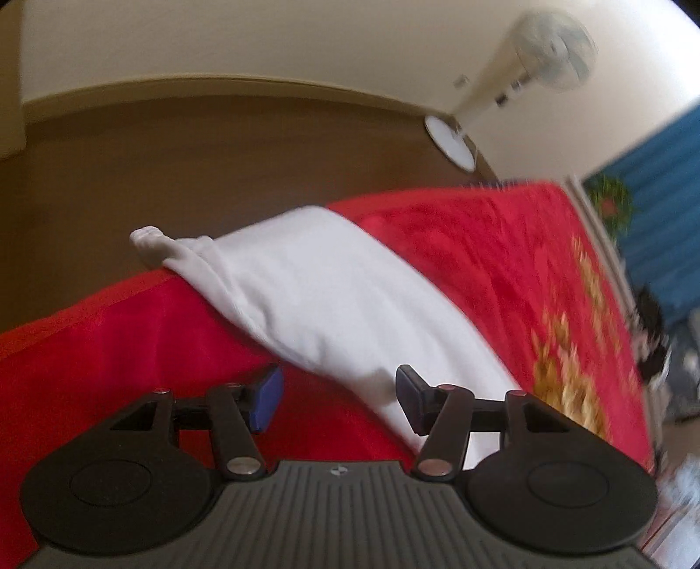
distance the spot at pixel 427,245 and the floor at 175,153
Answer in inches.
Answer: 32.1 inches
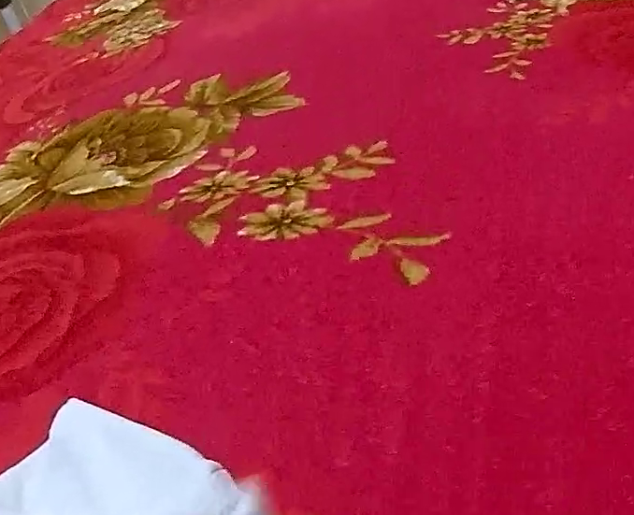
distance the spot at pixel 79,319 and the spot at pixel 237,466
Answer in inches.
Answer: 6.3 inches
